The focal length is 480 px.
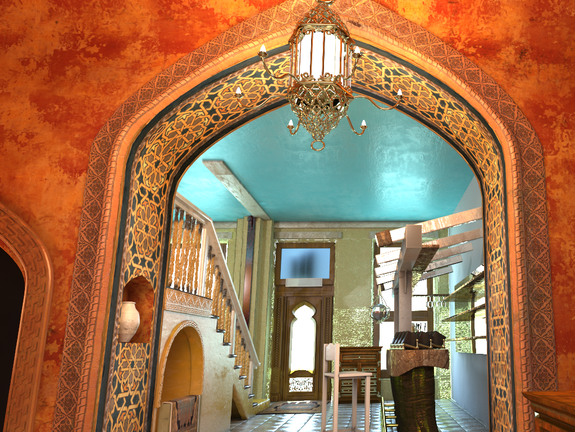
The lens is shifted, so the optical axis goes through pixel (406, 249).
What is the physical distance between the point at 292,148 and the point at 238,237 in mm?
4863

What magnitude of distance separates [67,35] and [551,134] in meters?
4.78

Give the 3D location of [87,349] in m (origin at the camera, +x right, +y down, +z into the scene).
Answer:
(-2.60, 0.82, 3.97)

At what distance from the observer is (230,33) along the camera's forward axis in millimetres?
4646

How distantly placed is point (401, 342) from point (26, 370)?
3513 millimetres

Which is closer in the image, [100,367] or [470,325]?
[100,367]

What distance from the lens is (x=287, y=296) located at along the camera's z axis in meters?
12.2

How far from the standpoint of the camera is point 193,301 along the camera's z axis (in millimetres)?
6087

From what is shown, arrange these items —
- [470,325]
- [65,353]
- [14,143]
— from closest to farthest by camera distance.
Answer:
[65,353], [14,143], [470,325]

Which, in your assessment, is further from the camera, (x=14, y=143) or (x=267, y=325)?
(x=267, y=325)

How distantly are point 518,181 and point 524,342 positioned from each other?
4.83 ft

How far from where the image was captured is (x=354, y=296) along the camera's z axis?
12017 millimetres

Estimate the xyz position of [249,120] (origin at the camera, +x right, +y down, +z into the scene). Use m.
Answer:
(-1.86, -1.55, 5.71)

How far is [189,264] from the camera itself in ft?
20.6

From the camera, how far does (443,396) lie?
11645mm

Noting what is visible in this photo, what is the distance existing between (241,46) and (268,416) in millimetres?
6907

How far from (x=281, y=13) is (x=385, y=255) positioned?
11.3 ft

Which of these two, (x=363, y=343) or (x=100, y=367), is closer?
(x=100, y=367)

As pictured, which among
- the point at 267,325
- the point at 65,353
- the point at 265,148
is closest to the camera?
the point at 65,353

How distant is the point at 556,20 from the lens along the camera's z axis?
4.84m

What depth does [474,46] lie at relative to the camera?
15.8 ft

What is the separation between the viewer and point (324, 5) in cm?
372

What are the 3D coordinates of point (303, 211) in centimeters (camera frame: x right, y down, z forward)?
(-237, -92, 1133)
